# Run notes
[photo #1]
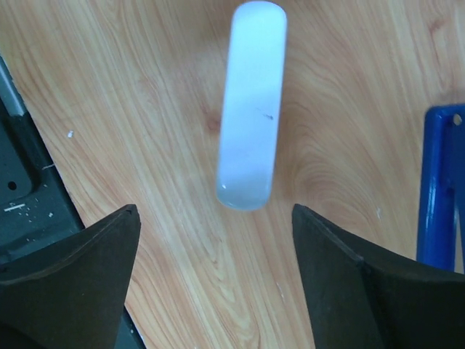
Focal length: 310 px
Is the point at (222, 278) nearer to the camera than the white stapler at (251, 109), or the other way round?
The white stapler at (251, 109)
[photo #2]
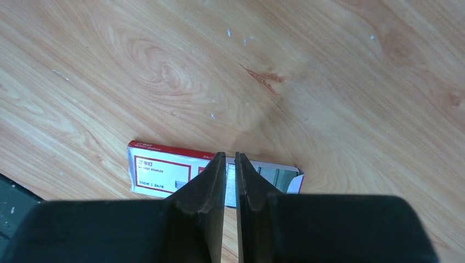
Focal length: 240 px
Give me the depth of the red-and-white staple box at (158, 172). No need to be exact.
Around 17 centimetres
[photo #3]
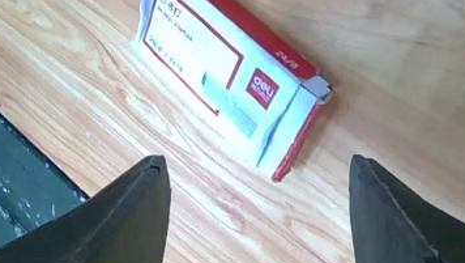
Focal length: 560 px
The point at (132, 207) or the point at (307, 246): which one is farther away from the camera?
The point at (307, 246)
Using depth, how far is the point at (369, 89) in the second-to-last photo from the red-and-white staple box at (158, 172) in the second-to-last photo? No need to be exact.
Around 15 centimetres
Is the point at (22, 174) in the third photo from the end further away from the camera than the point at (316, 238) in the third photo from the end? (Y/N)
Y
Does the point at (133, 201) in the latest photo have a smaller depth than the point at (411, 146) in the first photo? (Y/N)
Y
